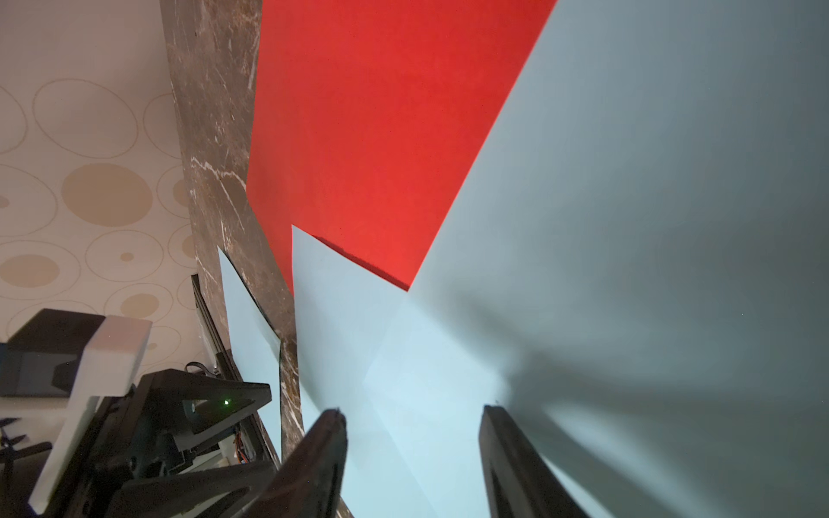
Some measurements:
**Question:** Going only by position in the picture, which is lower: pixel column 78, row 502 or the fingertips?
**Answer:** pixel column 78, row 502

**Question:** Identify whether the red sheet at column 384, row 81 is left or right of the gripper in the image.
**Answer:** left

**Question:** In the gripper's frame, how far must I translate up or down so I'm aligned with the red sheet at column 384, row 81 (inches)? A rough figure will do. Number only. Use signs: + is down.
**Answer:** -4

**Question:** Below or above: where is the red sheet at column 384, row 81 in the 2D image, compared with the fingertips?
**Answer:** above

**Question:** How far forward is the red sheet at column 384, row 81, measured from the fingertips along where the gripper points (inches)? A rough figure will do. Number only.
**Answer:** 3

